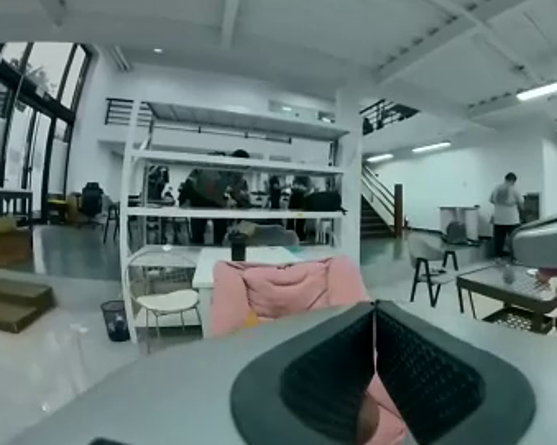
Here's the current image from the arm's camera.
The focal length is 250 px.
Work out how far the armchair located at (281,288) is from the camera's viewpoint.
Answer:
About 1.12 m from the camera.
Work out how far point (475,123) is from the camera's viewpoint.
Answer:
About 3.26 m from the camera.
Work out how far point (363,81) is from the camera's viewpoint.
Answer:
About 2.76 m from the camera.
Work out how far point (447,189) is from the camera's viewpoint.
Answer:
About 4.63 m from the camera.
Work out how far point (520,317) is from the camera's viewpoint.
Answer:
About 1.12 m from the camera.
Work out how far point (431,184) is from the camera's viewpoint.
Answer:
About 5.01 m from the camera.
